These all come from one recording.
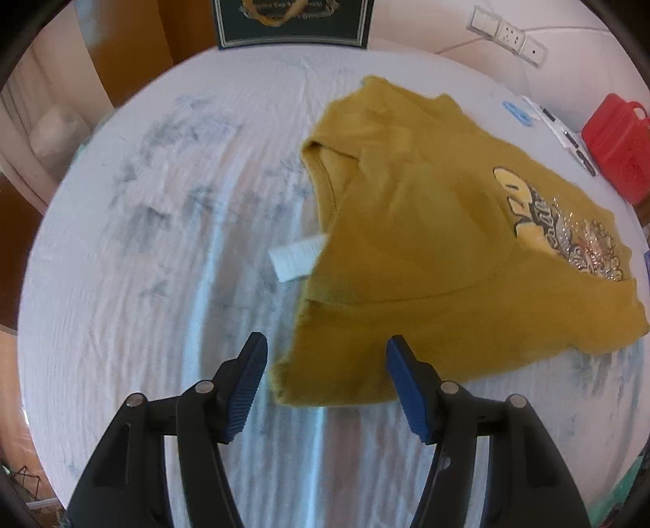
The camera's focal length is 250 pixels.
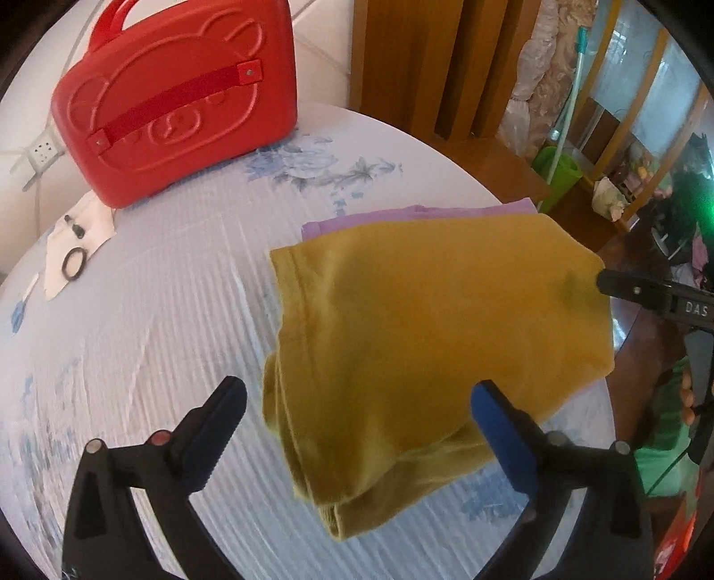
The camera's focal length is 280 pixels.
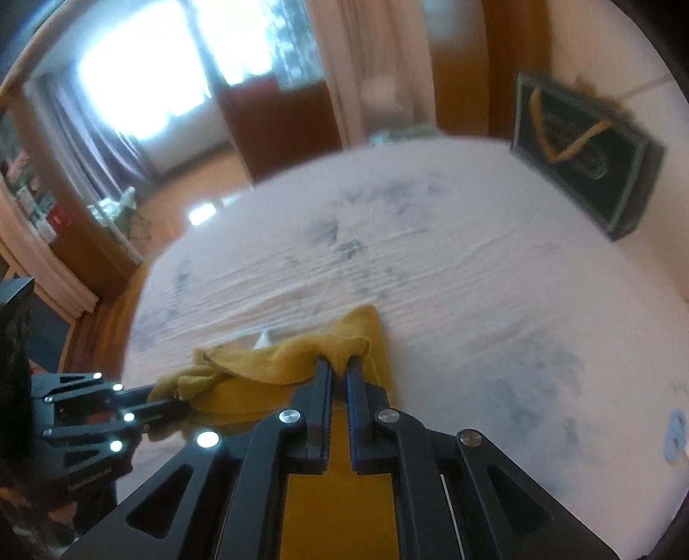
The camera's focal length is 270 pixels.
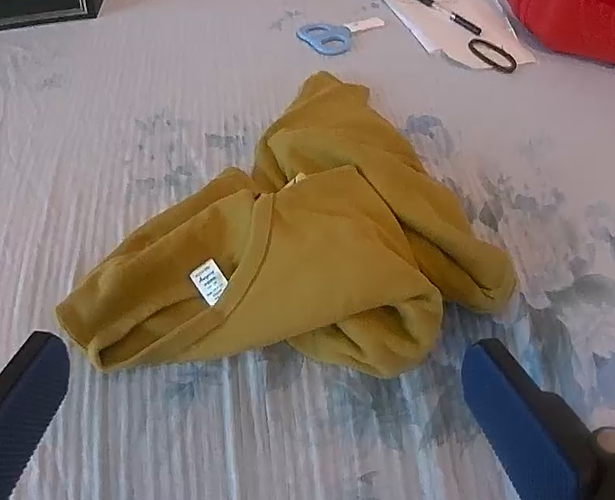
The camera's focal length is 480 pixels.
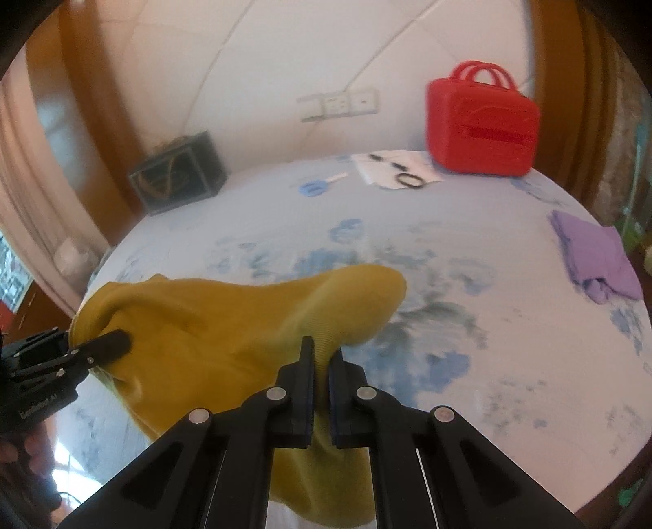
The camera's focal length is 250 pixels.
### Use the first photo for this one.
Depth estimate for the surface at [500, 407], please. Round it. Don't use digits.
six centimetres

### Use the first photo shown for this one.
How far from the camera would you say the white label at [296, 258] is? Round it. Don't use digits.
fifteen centimetres

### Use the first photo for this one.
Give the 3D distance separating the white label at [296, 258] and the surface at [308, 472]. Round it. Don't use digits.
thirteen centimetres

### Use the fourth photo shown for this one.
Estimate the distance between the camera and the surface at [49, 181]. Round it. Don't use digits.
thirty-eight centimetres

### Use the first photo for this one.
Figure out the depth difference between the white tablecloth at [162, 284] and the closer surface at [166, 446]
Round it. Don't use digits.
four centimetres

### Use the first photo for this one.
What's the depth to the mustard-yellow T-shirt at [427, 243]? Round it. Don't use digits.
fifteen centimetres

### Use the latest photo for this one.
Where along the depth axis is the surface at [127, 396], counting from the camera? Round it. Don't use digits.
twelve centimetres

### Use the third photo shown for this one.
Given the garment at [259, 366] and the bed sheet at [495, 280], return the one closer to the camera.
the garment

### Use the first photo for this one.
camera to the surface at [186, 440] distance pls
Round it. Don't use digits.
five centimetres

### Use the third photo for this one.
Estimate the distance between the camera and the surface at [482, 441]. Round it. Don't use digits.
seven centimetres

